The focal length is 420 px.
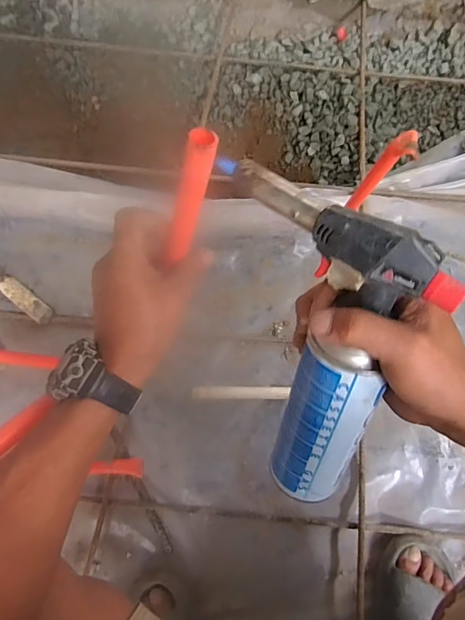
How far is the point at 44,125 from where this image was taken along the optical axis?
1013 mm

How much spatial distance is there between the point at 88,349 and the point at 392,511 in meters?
0.579

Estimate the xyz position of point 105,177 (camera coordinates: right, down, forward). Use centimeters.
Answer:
(-26.2, -27.3, 89.6)

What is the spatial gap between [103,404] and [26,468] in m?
0.067

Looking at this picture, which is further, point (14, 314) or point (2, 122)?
point (2, 122)

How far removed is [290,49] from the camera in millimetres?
972

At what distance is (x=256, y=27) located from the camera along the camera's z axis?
38.49 inches

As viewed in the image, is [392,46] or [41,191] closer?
[41,191]

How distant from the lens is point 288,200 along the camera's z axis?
284mm

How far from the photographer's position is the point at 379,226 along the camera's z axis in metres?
0.248

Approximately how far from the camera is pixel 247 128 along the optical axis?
0.915 m

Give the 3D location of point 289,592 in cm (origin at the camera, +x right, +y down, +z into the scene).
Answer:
(9.1, 45.3, 66.4)

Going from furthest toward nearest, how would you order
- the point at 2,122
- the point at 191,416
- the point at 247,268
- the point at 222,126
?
the point at 2,122
the point at 222,126
the point at 247,268
the point at 191,416

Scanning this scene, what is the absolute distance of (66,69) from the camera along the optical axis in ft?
3.137

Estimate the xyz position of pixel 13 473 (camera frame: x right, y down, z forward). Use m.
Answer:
(-0.156, 0.116, 0.302)

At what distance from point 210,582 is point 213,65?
995mm

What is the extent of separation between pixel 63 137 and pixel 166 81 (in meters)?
0.263

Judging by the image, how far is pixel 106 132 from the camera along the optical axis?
0.954 metres

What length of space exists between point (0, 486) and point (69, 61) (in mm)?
958

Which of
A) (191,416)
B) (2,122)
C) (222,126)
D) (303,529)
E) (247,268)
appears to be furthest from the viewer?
(2,122)

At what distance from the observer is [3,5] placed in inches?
41.19

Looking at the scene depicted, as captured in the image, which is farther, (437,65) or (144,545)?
(437,65)

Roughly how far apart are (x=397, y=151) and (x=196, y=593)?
708 mm
